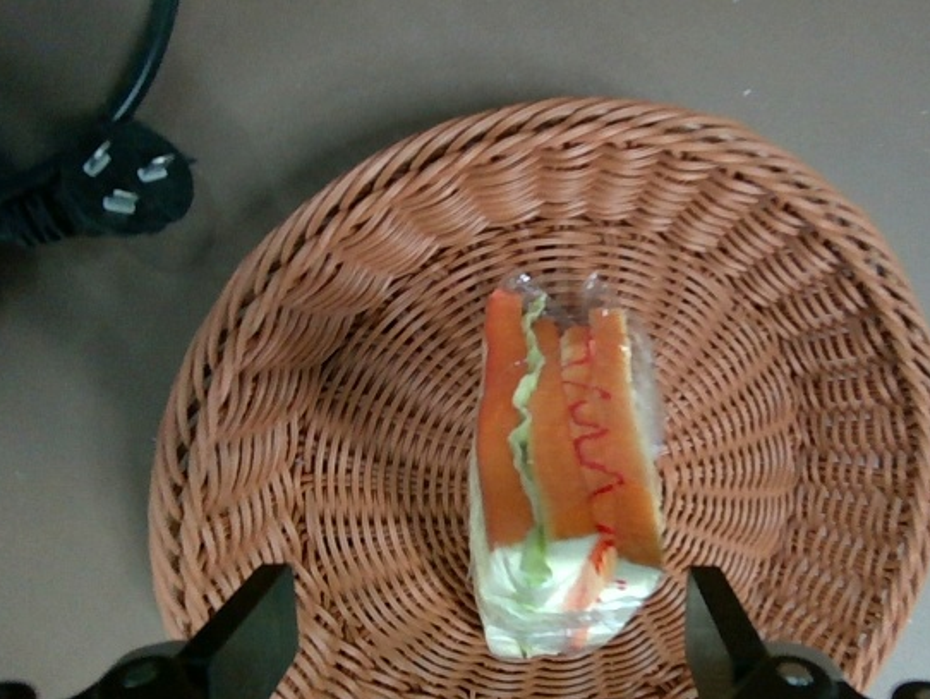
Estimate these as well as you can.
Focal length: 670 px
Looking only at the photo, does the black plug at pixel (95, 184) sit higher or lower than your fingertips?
higher

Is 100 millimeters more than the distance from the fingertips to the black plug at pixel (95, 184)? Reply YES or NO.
NO

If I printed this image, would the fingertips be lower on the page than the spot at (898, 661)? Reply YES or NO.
NO

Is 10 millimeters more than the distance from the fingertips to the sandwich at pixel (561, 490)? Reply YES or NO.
NO

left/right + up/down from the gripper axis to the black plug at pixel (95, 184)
left by 129 millimeters / up by 100 millimeters

